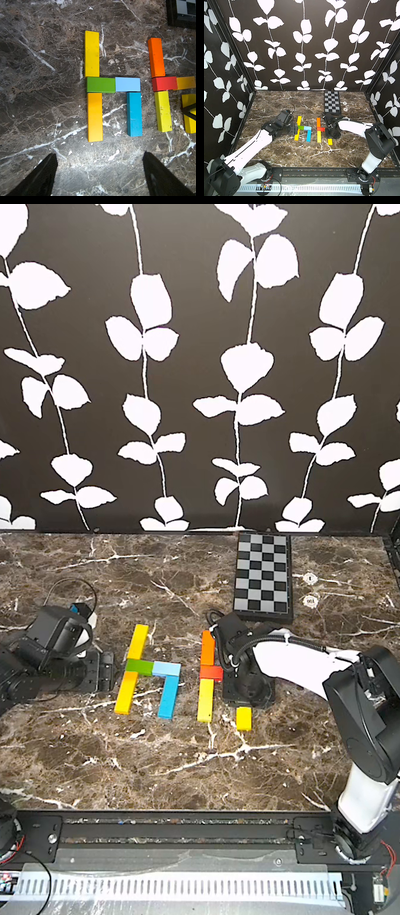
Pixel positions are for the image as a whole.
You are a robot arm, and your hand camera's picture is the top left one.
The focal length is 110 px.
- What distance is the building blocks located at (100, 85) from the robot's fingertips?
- 14.9cm.
